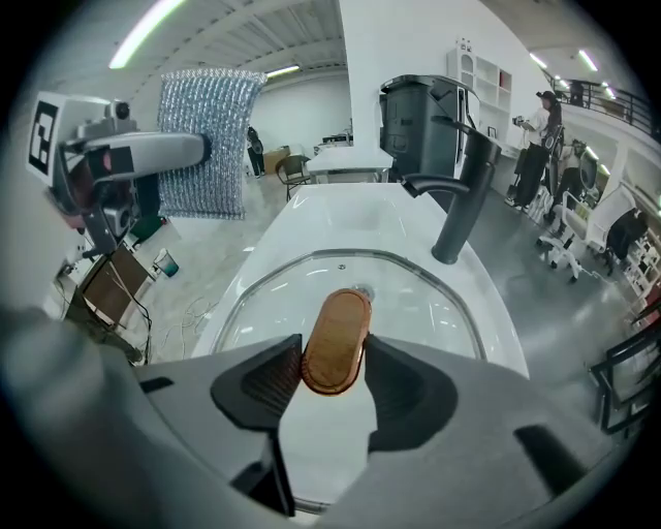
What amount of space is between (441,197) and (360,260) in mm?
1297

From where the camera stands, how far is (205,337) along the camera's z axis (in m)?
0.15

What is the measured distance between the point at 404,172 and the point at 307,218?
1.10 m

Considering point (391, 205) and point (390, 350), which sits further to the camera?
point (391, 205)

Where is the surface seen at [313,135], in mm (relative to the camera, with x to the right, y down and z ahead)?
(-652, -3546, 3790)

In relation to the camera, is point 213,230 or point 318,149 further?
point 213,230

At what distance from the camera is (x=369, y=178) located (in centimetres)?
84.8

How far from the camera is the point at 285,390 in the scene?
81mm

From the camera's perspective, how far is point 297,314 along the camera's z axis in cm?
19.1

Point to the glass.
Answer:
(413, 301)

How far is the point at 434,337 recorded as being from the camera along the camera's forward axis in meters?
0.16

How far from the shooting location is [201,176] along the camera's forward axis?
0.10 m

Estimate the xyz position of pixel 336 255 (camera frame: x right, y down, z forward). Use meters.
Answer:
(0.001, -0.004, 0.242)

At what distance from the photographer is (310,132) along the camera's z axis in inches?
146.60

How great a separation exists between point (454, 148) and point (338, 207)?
115.5 cm

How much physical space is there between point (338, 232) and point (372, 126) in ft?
4.81

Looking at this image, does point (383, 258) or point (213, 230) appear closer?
point (383, 258)

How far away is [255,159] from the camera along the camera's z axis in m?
3.76
